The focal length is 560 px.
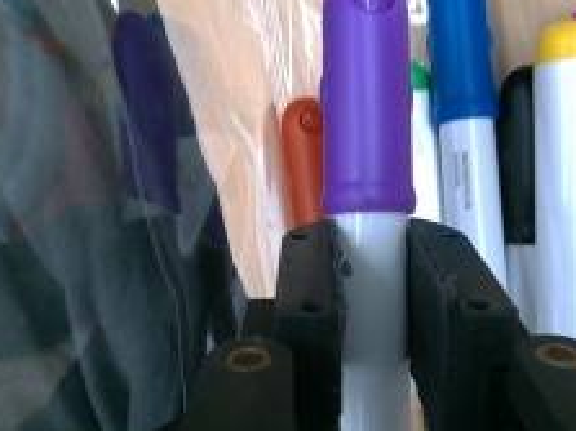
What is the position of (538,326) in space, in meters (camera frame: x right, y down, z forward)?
(0.067, 0.030, 0.146)

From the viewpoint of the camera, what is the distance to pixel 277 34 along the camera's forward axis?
180mm

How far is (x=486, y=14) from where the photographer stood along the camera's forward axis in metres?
0.146

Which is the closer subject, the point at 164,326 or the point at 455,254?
the point at 455,254

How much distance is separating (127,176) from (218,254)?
6.4 cm

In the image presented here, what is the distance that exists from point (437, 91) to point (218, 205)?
0.085 meters

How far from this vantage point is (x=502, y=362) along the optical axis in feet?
0.245

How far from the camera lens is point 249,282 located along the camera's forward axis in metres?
0.192

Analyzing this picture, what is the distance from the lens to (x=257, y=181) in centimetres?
18.7

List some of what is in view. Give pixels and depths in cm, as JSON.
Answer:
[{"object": "purple marker", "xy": [368, 99], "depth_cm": 10.8}]

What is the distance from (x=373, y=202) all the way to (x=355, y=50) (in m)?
0.030

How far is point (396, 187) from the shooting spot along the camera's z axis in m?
0.107

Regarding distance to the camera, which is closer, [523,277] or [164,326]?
[523,277]

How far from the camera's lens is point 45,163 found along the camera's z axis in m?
0.240

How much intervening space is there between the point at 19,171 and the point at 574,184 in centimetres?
20.9

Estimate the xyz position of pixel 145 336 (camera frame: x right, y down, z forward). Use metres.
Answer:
(-0.057, 0.049, 0.230)

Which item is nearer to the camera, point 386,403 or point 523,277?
point 386,403

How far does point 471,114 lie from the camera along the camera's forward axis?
0.469 feet
